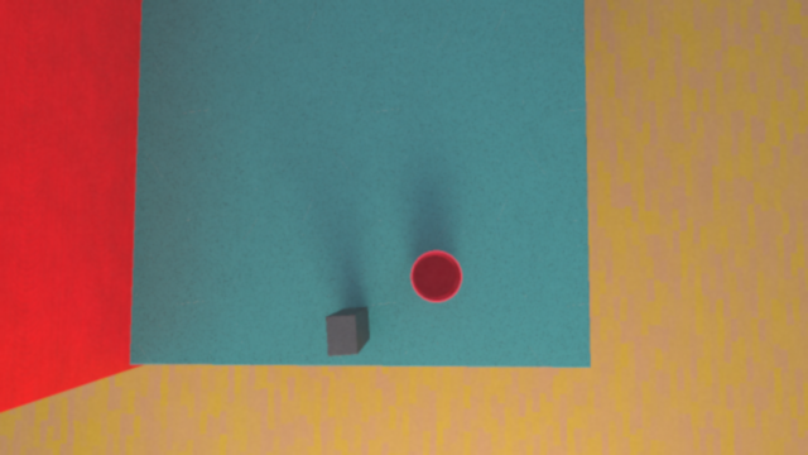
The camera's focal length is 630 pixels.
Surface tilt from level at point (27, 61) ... 90°
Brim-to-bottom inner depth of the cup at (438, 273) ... 11 centimeters
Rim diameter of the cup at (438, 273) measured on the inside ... 8 centimeters
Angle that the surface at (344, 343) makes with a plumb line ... 90°
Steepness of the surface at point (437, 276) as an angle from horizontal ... 0°
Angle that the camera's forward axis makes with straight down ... 4°
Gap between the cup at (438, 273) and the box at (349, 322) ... 9 centimeters
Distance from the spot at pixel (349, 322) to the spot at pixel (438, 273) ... 27 centimeters
